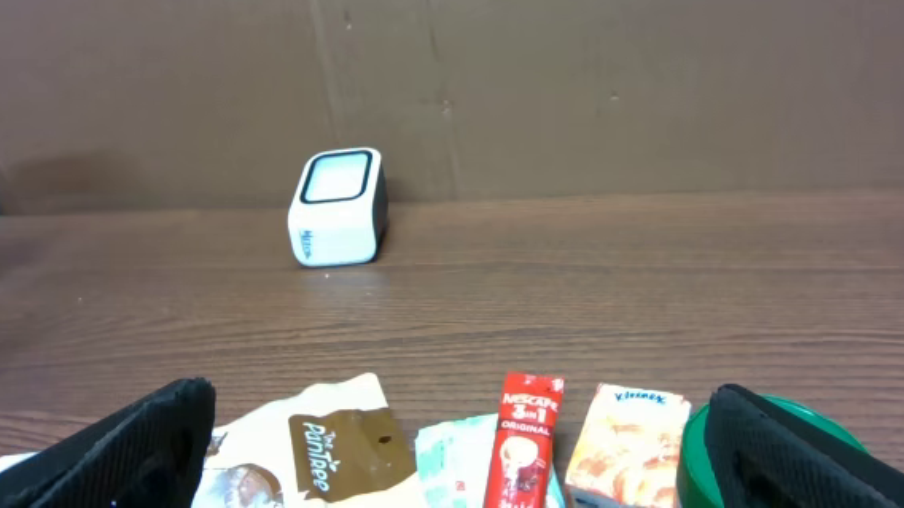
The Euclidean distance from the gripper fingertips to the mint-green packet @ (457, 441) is 208 mm.
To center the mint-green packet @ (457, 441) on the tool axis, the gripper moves 3 mm to the left and 158 mm down.
